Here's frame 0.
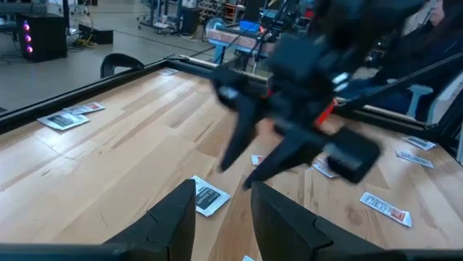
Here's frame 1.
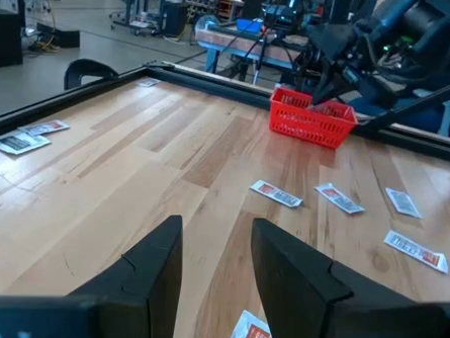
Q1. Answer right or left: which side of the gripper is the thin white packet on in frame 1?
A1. right

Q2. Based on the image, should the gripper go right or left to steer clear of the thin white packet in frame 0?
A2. left

